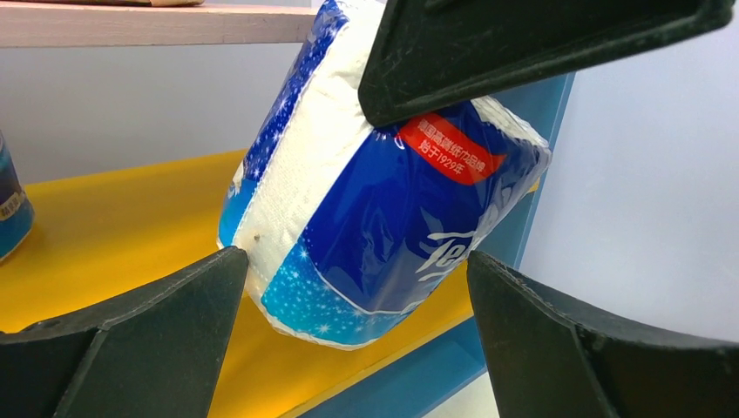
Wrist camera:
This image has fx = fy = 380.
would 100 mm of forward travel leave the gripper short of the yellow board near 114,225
nope
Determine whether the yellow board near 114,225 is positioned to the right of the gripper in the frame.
nope
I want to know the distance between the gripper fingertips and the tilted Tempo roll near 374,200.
approximately 3.7 cm
